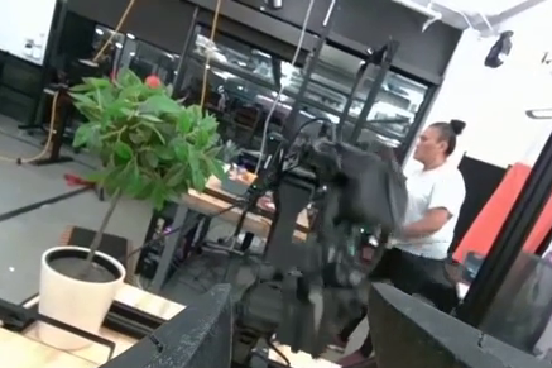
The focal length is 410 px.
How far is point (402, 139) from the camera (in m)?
5.058
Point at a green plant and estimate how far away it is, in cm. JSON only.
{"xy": [152, 137], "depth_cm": 57.1}
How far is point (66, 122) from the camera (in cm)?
443.7
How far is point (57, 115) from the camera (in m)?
4.425
